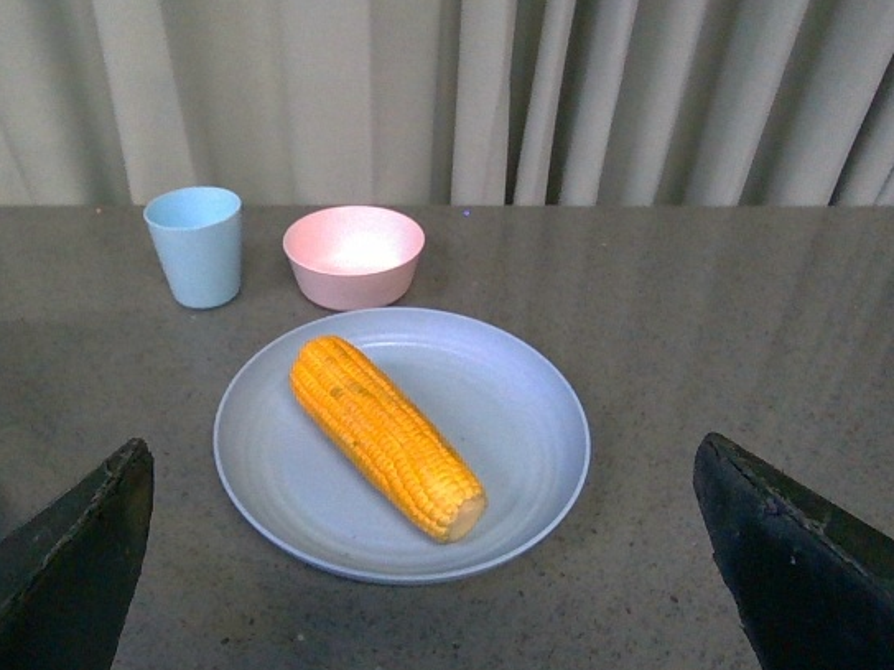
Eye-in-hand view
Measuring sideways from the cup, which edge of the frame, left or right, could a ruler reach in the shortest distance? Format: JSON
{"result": "left"}
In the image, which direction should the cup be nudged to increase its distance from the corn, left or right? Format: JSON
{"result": "left"}
